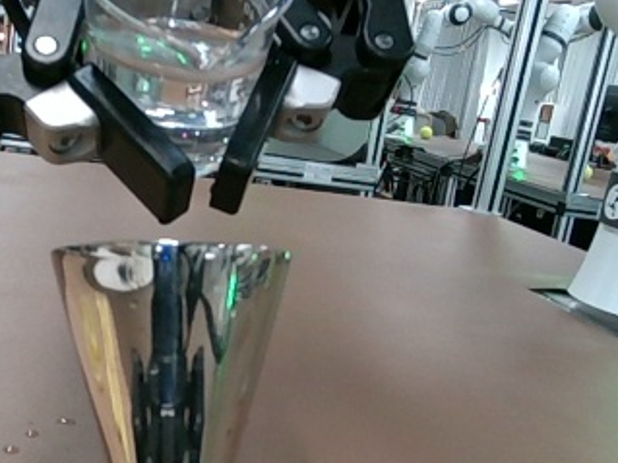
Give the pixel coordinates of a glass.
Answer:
(185, 12)

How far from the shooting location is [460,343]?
64.9cm

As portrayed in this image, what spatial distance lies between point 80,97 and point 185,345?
0.112 m

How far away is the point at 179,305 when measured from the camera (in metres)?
0.113

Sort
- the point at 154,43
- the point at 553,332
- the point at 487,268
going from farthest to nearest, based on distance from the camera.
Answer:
the point at 487,268, the point at 553,332, the point at 154,43

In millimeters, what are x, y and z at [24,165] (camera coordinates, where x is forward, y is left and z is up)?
(1182, 463, 108)

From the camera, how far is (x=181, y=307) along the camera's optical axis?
0.113 m

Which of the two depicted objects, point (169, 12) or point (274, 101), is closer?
point (169, 12)

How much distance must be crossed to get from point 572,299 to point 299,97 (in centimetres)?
74.0

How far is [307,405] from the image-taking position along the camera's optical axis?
1.510 ft

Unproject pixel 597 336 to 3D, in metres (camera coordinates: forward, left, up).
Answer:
(0.752, -0.275, -0.102)

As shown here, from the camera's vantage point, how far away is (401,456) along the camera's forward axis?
41.9 centimetres

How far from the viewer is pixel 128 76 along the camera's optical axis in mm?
199

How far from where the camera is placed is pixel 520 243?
1232 millimetres

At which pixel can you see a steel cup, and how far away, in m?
(171,359), 0.113 m

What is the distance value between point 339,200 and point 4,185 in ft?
1.982

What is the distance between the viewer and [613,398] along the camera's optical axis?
580 mm

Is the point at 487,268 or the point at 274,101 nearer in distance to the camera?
the point at 274,101

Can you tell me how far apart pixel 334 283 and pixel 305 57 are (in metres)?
0.551
